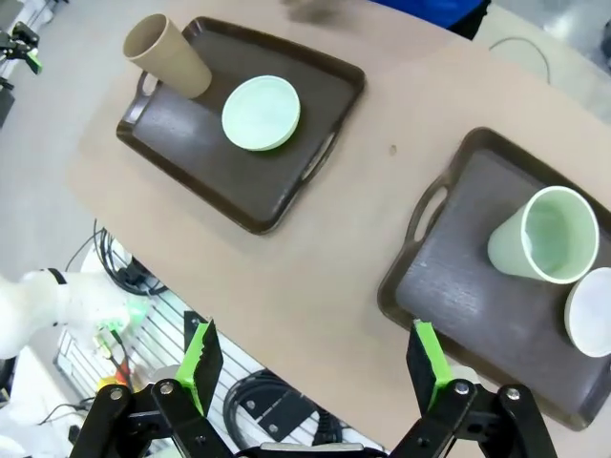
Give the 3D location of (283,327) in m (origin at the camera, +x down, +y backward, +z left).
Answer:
(0.129, -0.474, 0.038)

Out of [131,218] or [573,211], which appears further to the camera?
[131,218]

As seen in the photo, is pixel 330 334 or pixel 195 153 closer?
pixel 330 334

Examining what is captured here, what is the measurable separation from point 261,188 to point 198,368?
402 millimetres

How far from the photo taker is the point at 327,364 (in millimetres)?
453

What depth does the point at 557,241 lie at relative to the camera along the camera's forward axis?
321 mm

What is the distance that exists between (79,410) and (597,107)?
2289mm

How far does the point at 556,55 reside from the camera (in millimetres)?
1234

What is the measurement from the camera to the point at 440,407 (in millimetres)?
92

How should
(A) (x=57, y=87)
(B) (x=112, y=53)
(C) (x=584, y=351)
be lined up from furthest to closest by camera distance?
(A) (x=57, y=87) > (B) (x=112, y=53) > (C) (x=584, y=351)

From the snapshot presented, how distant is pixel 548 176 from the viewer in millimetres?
392

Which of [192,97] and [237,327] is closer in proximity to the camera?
[237,327]

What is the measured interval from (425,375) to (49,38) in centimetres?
388.4

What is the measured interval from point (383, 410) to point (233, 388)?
32.0 centimetres

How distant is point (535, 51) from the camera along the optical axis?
1265 millimetres

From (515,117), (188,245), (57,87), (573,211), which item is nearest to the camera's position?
(573,211)

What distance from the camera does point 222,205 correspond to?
501 mm

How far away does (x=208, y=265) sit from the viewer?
513 millimetres

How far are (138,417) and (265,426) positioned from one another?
1.930 ft

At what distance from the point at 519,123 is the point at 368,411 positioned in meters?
0.465

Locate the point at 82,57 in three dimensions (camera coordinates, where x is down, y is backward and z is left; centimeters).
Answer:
(-135.5, -197.8, 172.5)

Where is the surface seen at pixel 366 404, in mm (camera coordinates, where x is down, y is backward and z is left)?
(230, -434, -77)

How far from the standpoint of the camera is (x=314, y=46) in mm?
515
